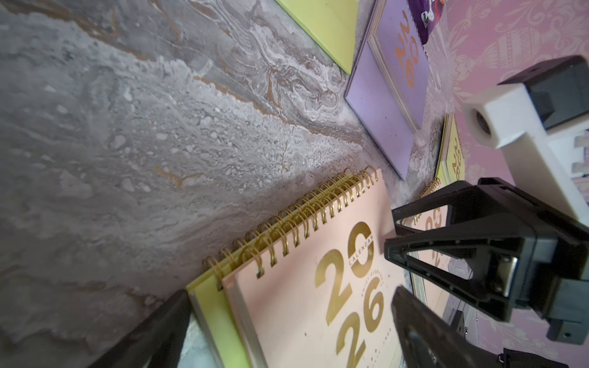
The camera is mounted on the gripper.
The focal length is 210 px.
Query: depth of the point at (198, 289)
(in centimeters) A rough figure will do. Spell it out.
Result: Nine centimetres
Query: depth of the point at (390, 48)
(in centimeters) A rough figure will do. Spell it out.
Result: Twenty-four centimetres
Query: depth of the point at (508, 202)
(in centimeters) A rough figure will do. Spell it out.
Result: Fourteen centimetres
